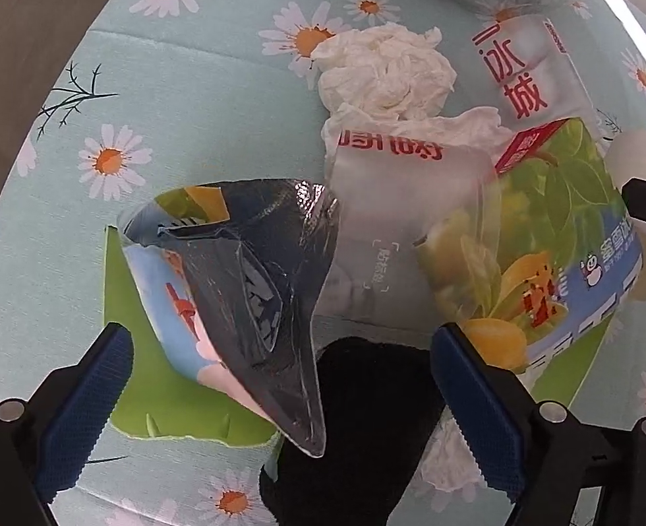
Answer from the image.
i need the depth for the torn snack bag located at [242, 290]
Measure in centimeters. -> 11.2 centimeters
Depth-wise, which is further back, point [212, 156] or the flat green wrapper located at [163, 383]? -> Point [212, 156]
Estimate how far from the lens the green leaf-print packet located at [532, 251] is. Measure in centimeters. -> 13.1 centimeters
